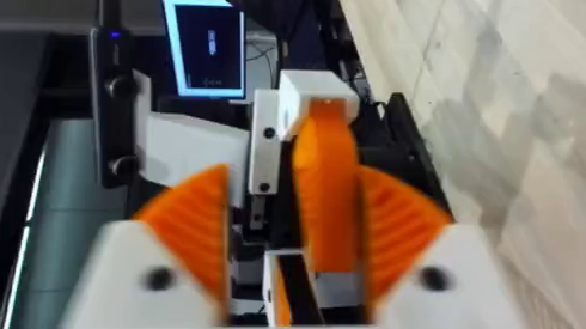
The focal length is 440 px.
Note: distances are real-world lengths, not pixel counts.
line length the spot at pixel (66,238) to the spot at pixel (207,141):
374.6cm.
the spot at pixel (542,249) vs the spot at pixel (22,206) farther:
The spot at pixel (22,206).
the spot at pixel (572,123) → the spot at pixel (55,291) length:
392.2cm.
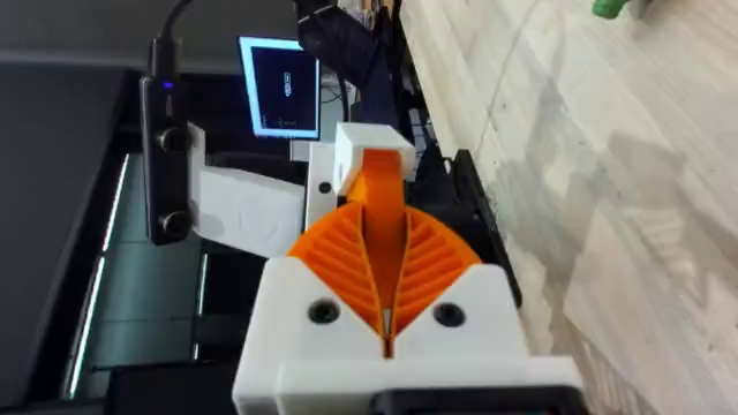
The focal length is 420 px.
line length the spot at pixel (370,341) to the spot at pixel (235,261):
431.6cm.
the spot at pixel (602,106) vs the spot at pixel (370,341) farther:
The spot at pixel (602,106).
the spot at pixel (107,156) → the spot at pixel (13,137) length:
46.8cm.
